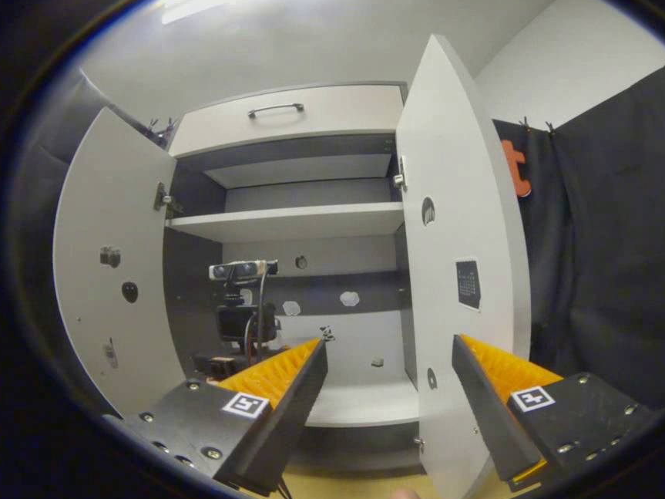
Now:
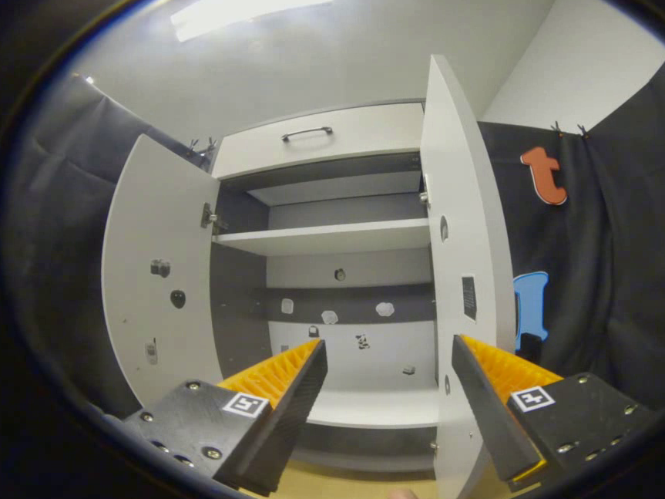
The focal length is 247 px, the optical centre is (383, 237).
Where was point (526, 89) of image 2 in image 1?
[497, 84]
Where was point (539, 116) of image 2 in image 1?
[504, 113]
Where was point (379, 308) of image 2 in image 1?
[343, 298]
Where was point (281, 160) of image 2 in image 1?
[246, 137]
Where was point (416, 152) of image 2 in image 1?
[391, 133]
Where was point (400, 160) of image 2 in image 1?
[371, 141]
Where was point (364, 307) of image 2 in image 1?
[327, 297]
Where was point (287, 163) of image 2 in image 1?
[251, 139]
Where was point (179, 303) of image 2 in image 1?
[131, 297]
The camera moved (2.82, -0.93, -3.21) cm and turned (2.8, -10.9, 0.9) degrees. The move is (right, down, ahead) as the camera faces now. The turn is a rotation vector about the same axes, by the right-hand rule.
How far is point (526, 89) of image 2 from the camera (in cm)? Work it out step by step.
Same point in image 1: (497, 84)
Lens distortion: too large to triangulate
Depth by eye ≈ 125.0 cm
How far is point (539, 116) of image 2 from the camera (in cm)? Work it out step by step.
Same point in image 1: (504, 113)
Lens distortion: too large to triangulate
Depth by eye ≈ 118.2 cm
